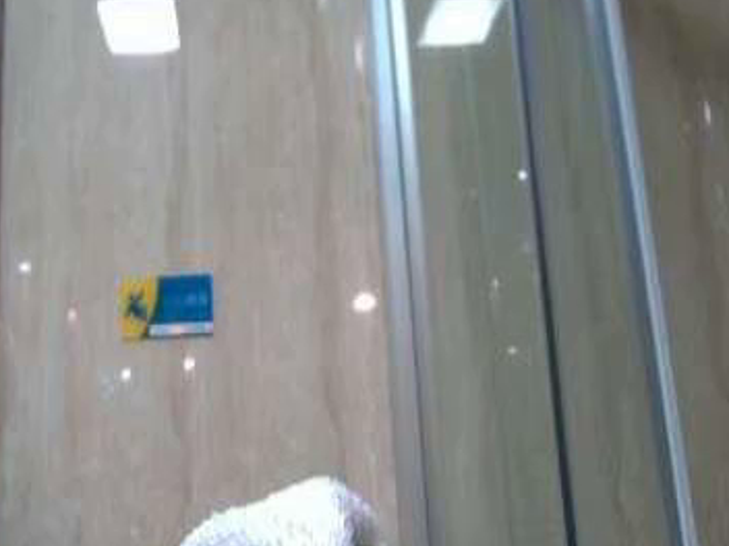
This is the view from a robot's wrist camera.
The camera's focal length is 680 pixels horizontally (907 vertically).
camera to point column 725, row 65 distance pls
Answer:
1117 mm.
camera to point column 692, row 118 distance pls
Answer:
1083 mm.
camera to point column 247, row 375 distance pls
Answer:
854 mm.
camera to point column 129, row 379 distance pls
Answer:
825 mm.
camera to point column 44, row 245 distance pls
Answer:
843 mm.
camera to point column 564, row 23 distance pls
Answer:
537 mm.
